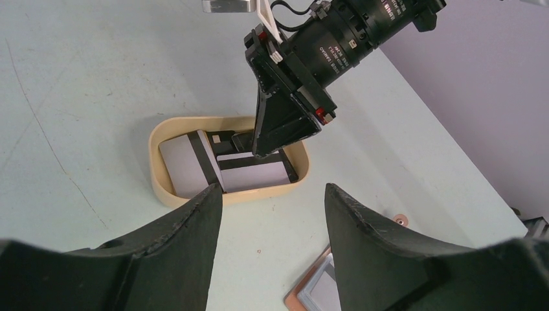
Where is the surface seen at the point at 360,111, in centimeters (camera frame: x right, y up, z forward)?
(15.8, 8.5, 52.1)

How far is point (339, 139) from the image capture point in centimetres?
46.4

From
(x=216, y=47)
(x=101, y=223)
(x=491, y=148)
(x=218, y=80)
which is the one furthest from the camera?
(x=491, y=148)

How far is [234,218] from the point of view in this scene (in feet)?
1.083

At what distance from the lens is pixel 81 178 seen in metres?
0.286

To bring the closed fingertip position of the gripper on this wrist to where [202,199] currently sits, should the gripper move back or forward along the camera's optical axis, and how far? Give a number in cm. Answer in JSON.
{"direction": "back", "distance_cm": 3.4}

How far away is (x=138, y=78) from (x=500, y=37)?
2.166ft

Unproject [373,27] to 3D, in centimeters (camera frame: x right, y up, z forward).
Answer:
(7.8, 10.3, 22.0)

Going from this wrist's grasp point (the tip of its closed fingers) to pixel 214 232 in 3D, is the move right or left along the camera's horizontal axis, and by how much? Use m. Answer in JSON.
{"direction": "left", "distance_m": 0.027}

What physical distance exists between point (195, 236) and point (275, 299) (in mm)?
244

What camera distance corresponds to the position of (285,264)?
32.7 centimetres

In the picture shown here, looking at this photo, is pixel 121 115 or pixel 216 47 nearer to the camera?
pixel 121 115

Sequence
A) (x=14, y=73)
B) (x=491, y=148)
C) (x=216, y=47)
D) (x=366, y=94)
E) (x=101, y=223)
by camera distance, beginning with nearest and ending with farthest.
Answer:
(x=101, y=223) → (x=14, y=73) → (x=216, y=47) → (x=366, y=94) → (x=491, y=148)

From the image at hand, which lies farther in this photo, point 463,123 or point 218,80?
point 463,123

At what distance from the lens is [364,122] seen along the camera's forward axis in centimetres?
51.0

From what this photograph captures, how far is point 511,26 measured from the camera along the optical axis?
525 mm

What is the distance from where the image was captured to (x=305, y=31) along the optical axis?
231 mm

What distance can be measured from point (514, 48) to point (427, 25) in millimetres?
463

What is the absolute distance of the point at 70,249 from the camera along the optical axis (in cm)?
25.5

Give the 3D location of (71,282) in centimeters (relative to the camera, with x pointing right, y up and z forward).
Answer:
(-3.3, -2.0, 4.4)

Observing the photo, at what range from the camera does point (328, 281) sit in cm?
32.2

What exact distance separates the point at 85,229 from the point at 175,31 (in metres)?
0.317

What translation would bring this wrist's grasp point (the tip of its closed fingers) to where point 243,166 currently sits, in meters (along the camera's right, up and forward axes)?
(-0.039, 0.005, 0.193)

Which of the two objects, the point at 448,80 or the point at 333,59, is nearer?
the point at 333,59

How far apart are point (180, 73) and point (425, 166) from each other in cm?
45.6

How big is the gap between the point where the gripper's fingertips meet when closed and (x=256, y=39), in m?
0.142

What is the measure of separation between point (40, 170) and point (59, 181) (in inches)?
0.84
